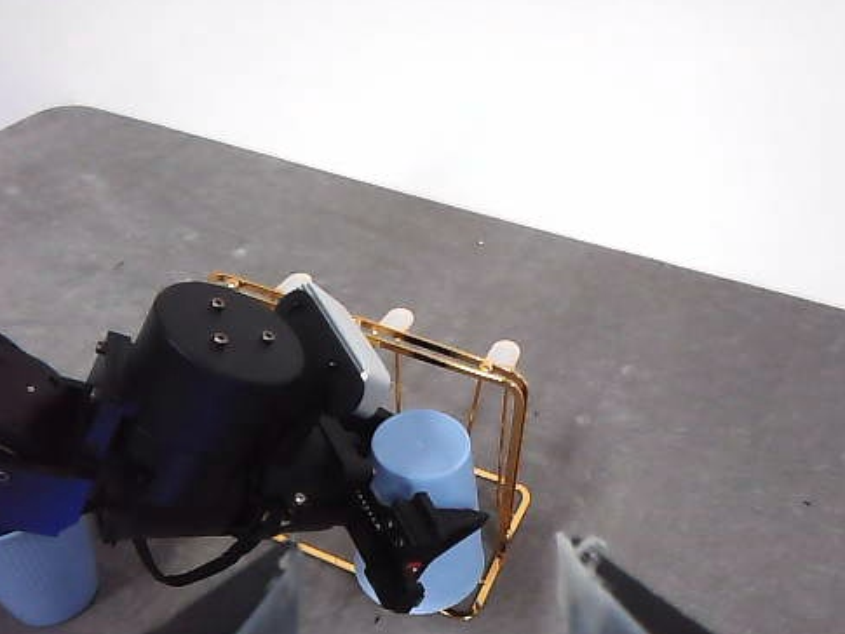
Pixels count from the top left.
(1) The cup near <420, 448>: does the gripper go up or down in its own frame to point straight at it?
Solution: down
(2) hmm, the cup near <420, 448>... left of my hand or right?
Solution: left
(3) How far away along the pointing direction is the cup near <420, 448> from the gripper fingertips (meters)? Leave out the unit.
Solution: 0.214
